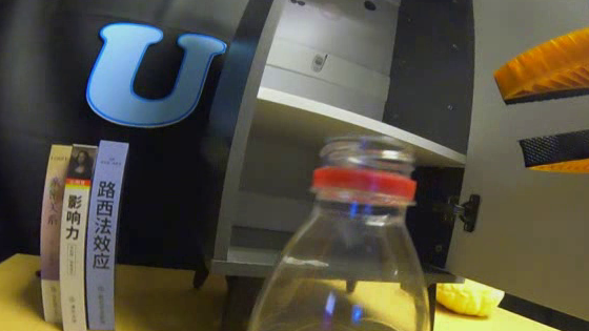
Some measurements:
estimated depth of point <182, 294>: 55 cm
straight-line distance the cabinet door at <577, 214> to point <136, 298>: 67 cm
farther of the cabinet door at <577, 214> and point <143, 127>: Point <143, 127>
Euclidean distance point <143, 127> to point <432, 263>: 66 cm
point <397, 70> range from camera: 76 cm
